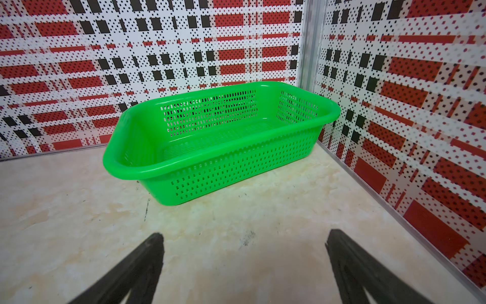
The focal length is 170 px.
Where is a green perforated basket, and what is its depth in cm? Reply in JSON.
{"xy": [210, 163], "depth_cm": 23.8}
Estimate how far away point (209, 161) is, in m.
0.236
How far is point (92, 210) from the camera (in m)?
0.276
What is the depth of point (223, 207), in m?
0.269
